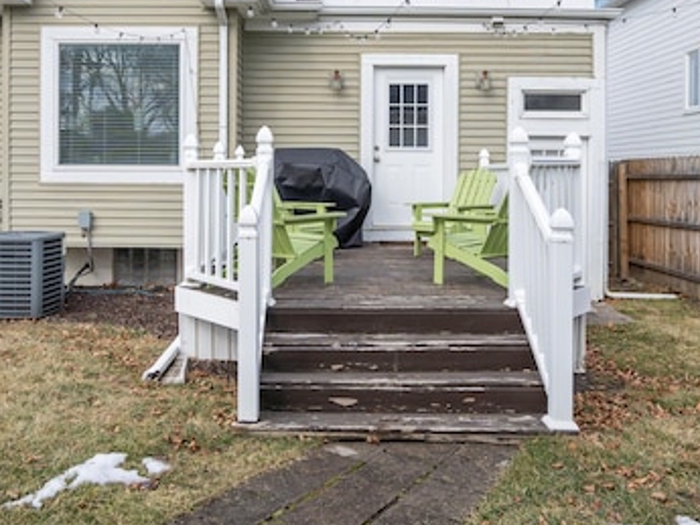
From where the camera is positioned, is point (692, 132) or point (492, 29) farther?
point (692, 132)

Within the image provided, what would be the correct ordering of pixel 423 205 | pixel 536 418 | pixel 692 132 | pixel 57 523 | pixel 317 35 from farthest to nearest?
pixel 692 132 > pixel 317 35 > pixel 423 205 > pixel 536 418 > pixel 57 523

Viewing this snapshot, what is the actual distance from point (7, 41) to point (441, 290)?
562 cm

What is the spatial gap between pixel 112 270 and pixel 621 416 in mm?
5918

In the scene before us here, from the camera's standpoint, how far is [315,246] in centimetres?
533

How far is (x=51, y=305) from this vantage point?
6736mm

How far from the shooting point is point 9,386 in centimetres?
448

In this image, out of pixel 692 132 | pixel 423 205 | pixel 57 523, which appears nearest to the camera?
pixel 57 523

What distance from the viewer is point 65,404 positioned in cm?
417

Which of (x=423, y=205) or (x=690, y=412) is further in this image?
(x=423, y=205)

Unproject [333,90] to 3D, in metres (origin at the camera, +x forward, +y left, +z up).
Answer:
(8.18, 0.21, 2.18)

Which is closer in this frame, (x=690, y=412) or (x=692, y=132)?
(x=690, y=412)

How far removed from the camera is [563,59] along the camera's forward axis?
828 centimetres

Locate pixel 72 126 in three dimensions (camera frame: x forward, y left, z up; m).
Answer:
(7.30, 3.17, 1.55)

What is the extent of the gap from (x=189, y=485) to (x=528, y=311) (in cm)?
243

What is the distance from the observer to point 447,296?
494 centimetres

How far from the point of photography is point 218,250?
4637 millimetres

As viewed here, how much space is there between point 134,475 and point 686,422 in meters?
3.13

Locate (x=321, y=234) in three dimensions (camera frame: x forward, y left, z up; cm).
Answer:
(549, 24, 25)

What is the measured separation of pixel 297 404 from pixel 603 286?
17.0 feet

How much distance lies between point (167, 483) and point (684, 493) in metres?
2.39

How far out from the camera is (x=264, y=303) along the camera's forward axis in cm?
437

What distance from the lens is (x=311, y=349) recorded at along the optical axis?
14.2ft
